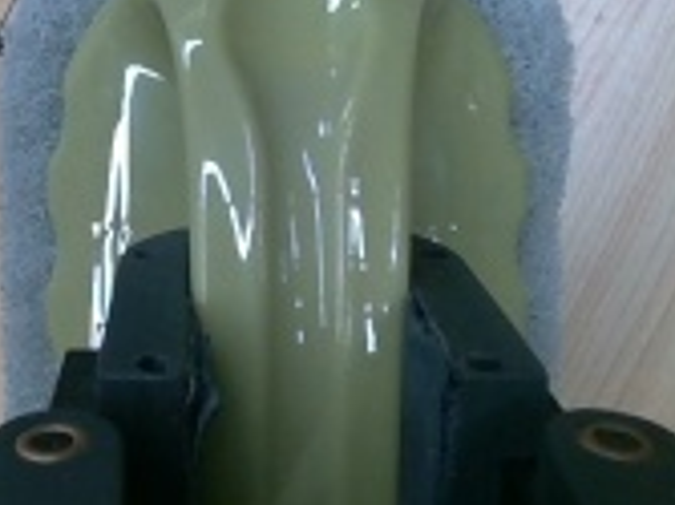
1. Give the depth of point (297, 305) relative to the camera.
Maybe 8.4 cm.
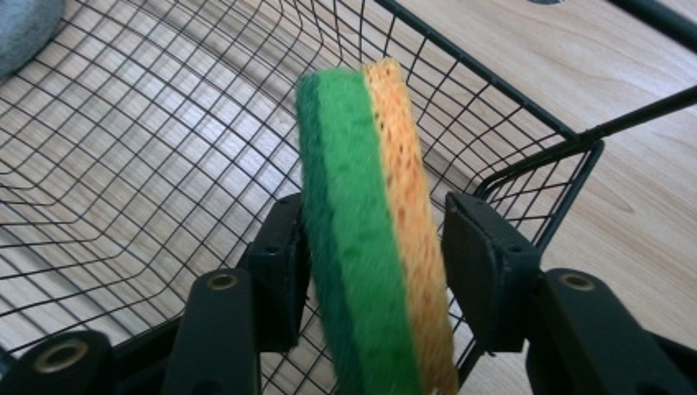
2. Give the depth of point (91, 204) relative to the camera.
Maybe 16.9 cm.
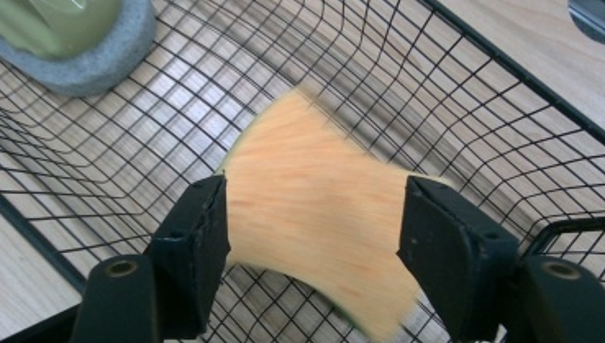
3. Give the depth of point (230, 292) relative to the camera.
Maybe 17.4 cm.
